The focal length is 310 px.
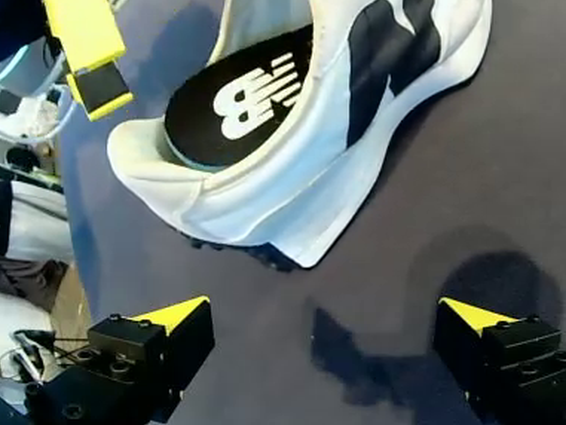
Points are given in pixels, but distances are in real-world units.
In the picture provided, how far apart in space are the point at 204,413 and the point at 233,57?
256 millimetres

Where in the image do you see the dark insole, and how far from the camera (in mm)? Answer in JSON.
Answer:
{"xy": [239, 101], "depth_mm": 134}

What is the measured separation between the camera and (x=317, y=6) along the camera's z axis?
9.0cm

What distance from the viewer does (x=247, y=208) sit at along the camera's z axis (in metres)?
0.134

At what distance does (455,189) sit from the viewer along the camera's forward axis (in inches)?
6.03

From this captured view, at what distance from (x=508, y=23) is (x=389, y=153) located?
0.135 m

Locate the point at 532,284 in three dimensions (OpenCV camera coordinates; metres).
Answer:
(0.127, 0.041, 0.121)

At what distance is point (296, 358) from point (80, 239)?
0.359m

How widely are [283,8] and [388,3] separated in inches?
2.21

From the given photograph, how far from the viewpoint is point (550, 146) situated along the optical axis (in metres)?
0.125

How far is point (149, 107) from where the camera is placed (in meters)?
0.342

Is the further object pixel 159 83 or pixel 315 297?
pixel 159 83

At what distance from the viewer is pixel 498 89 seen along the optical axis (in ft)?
0.480

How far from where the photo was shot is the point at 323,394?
16.9cm

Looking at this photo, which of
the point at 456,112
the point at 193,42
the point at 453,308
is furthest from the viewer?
the point at 193,42

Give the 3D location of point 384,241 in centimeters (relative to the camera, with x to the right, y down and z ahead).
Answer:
(5.7, 1.7, 17.0)

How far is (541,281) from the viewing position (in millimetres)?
118

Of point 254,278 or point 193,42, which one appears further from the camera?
point 193,42
